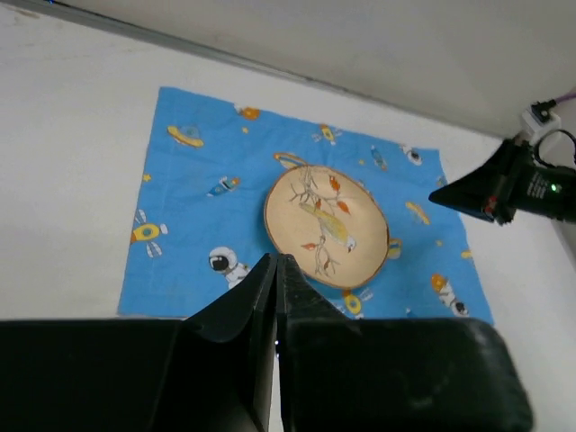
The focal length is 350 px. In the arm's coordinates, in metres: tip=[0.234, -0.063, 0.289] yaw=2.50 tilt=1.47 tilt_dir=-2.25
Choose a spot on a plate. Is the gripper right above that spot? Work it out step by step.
Plate: pixel (326, 226)
Where the gripper would land: (190, 371)
Offset right in the picture: about 0.164 m
Offset up in the picture: about 0.210 m
Picture right, in the arm's axes = (cos(yaw), sin(yaw)) = (cos(2.50), sin(2.50)) = (-0.801, 0.598)
Picture up, in the arm's axes = (-sin(yaw), cos(yaw)) = (-0.598, -0.801)
Move = offset right * picture right + offset up * picture up = 0.164 * (-0.801, 0.598) + 0.210 * (-0.598, -0.801) = (-0.257, -0.070) m
New position = tip + move = (0.234, -0.063) + (-0.257, -0.070) = (-0.023, -0.133) m
Length of the move = sqrt((-0.257)^2 + (-0.070)^2) = 0.266 m
Lined up (within 0.02 m)? 0.266 >= 0.02, so no
